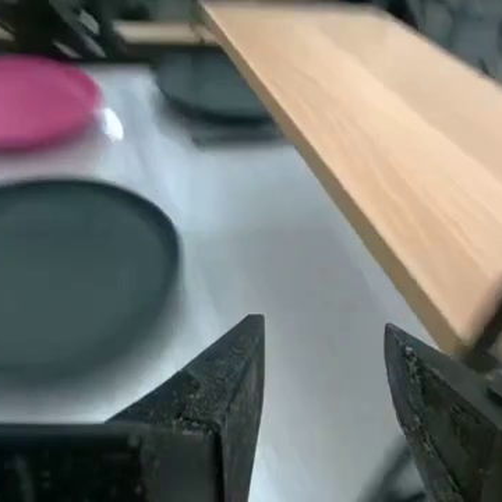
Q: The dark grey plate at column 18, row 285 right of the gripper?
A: no
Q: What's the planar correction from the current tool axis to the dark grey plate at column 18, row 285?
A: left by 186 mm, down by 73 mm
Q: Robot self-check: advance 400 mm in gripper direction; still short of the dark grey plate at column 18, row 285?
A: no
